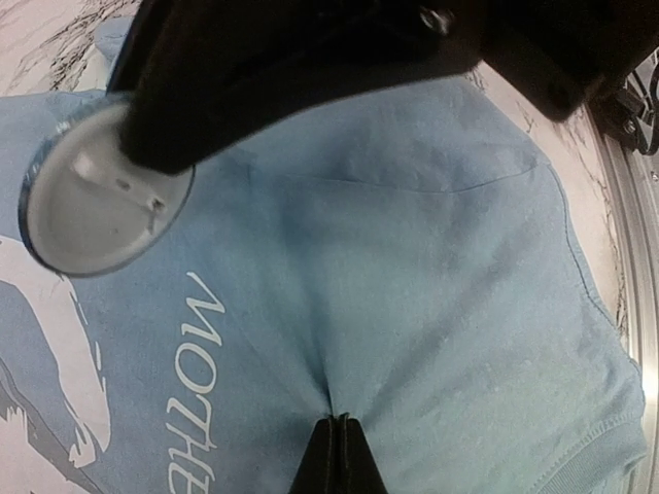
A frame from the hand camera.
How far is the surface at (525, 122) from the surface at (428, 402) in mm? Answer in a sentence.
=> The segment joining the surface at (525, 122) and the surface at (428, 402) has a length of 157 mm.
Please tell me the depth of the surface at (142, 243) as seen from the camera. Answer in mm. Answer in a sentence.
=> From the lens, the surface at (142, 243) is about 75 mm away.
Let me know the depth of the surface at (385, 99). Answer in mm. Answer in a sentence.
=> The surface at (385, 99) appears at a camera distance of 147 mm.
